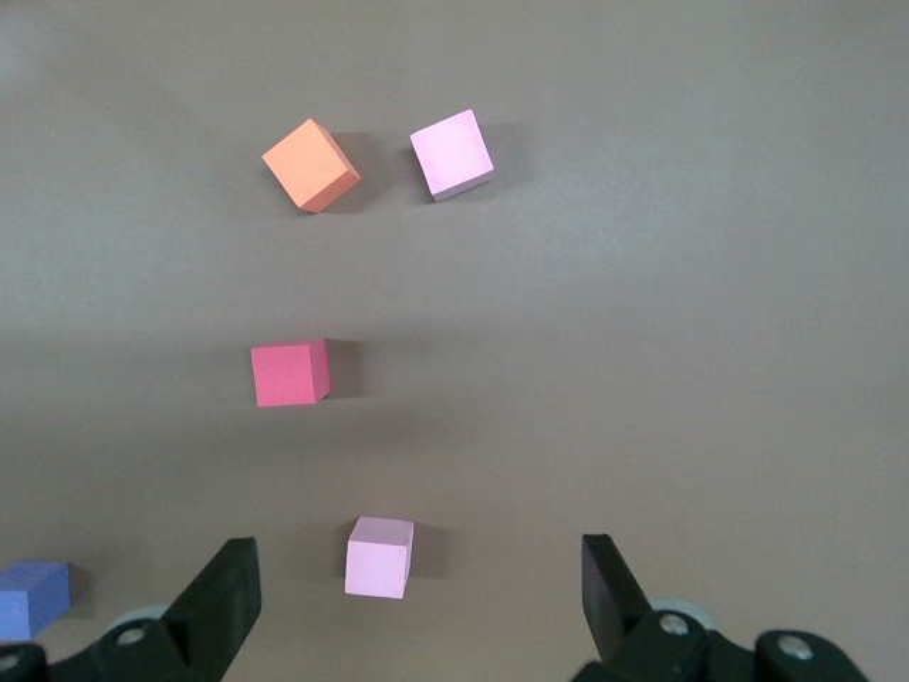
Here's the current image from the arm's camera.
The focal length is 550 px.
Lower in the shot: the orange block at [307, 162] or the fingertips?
The fingertips are lower in the shot.
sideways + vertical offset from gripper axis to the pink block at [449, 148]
The alignment correction needed for the pink block at [449, 148] in gripper coordinates is 6 mm right and 200 mm up.
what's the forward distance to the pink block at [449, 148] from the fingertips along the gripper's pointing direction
Looks like 376 mm.
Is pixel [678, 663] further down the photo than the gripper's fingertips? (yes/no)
Yes.
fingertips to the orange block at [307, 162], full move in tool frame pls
The gripper should go 128 mm left, 188 mm up and 379 mm forward.
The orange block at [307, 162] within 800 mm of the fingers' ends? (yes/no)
Yes
